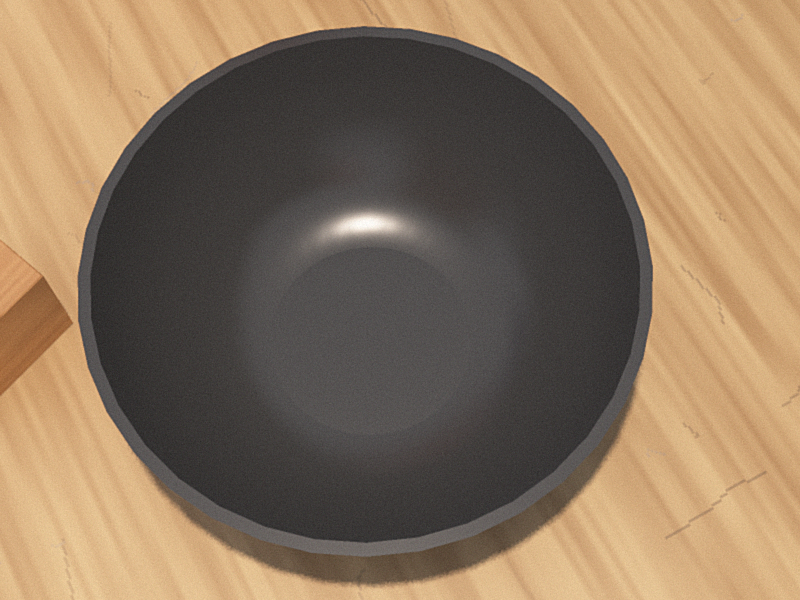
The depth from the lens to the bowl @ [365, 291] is 368 mm.
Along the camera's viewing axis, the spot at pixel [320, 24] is 405 mm out.
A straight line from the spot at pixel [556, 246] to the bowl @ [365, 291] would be 53 mm long.
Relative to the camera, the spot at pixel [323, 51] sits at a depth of 348 mm.
